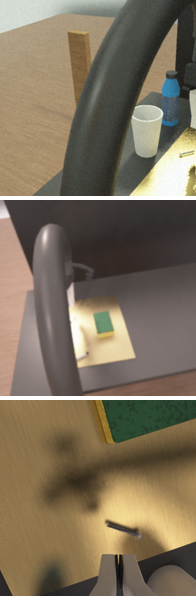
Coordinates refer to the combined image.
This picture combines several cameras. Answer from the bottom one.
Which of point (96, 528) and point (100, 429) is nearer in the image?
point (100, 429)

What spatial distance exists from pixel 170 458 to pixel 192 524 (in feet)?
0.273

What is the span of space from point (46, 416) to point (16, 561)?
14.3 centimetres

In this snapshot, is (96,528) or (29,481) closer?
(29,481)

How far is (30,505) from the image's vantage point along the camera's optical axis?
0.199 metres

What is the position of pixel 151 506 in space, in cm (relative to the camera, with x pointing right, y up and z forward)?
(5.8, -0.9, 21.8)

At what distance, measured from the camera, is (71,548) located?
21.6 cm

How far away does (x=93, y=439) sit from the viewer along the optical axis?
192 mm

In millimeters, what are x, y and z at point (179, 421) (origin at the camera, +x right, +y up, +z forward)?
(67, 63, 165)

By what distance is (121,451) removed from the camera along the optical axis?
0.199m

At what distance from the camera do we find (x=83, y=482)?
201 millimetres

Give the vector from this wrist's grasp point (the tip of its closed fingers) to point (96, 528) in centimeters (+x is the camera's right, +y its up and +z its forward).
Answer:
(-1.6, 1.6, 6.8)

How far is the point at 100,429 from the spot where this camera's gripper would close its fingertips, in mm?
121

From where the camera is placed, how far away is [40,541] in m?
0.209

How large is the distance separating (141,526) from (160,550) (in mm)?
39

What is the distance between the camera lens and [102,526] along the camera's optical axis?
0.705 ft

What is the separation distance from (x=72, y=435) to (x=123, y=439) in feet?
0.171

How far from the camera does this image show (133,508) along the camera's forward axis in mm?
215

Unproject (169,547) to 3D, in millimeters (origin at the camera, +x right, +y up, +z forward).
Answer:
(83, -57, 233)

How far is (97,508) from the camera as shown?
0.209m

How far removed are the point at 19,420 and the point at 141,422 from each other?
0.104 m

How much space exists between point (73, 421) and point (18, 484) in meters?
0.077
